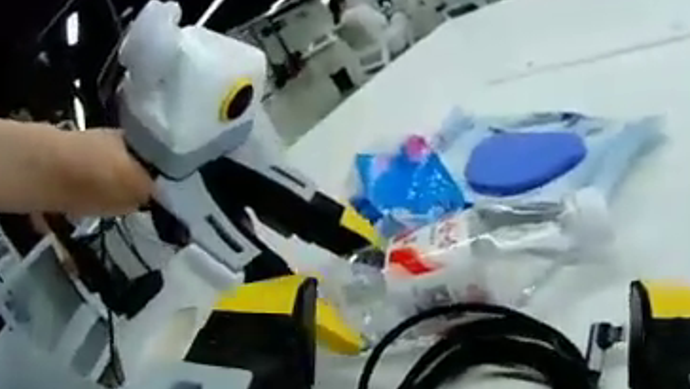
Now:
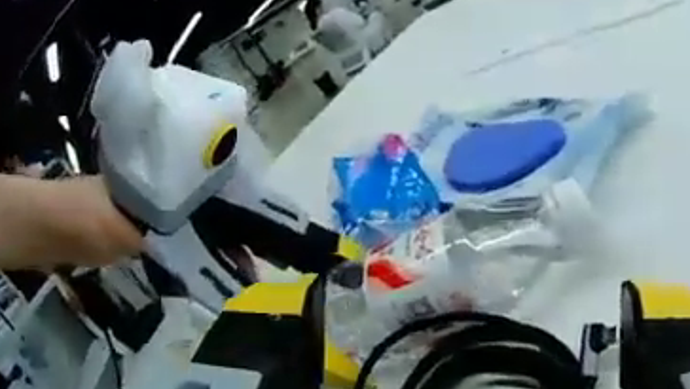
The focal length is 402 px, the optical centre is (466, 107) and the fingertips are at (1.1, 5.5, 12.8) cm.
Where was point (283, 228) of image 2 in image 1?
[290, 193]
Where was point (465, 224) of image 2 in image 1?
[487, 223]
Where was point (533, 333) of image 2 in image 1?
[542, 328]
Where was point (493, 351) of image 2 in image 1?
[502, 344]
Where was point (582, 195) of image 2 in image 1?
[602, 203]
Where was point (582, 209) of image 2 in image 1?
[601, 217]
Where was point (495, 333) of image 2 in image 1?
[505, 326]
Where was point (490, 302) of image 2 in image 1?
[503, 297]
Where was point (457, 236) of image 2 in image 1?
[481, 231]
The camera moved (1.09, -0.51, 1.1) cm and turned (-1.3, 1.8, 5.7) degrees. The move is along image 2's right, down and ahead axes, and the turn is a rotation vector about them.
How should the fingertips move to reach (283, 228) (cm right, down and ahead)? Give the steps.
In image 1: (290, 193)
Lens distortion: too large to triangulate
Depth ≈ 21.3 cm
Right of the camera ≈ -10.9 cm
Down from the camera ≈ 7.2 cm
From the fingertips = (right, down, depth) − fingertips = (-10.9, 7.2, 21.3) − (1.1, 5.5, 12.8) = (-12.0, 1.7, 8.5) cm
Between the fingers? no
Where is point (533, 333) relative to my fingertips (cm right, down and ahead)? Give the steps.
In image 1: (542, 328)
Lens distortion: large, but it has little effect on this depth
Without the rotation = (542, 328) rotated by (1.3, -1.8, -5.7) degrees = (549, 307)
Parallax in y = 307 − 333 = -26 px
Pixels from centre = 307 − 107 = 200 px
Depth = (focal length × move down − pixels from centre × move ahead) / parallax = (402 × (-0.51) − 200 × 1.1) / (-26) = (-205.02 − 220) / (-26) = -425.02 / (-26) = 16.3 cm
Right of the camera ≈ 3.1 cm
Down from the camera ≈ 10.4 cm
From the fingertips = (right, down, depth) − fingertips = (3.1, 10.4, 16.3) − (1.1, 5.5, 12.8) = (2.0, 4.9, 3.5) cm
Between the fingers? no
